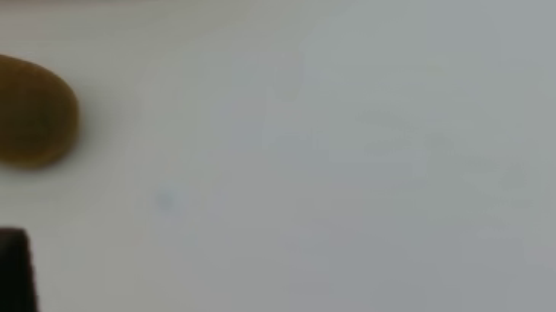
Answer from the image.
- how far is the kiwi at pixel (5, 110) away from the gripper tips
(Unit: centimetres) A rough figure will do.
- 35 centimetres.
